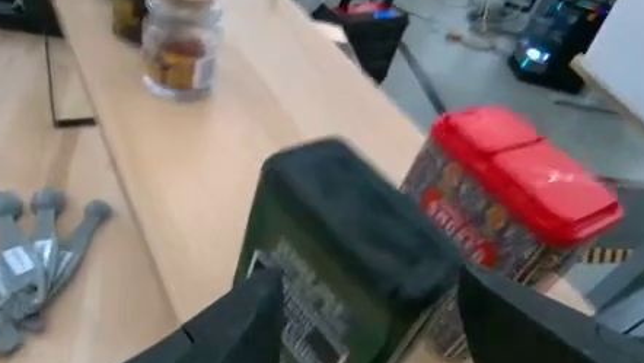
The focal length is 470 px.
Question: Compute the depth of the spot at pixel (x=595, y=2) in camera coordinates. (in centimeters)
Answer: 296.0 centimeters

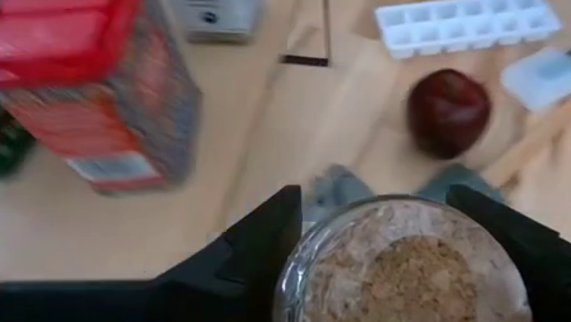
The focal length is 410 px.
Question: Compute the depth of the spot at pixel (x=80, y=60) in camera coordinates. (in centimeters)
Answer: 13.9 centimeters

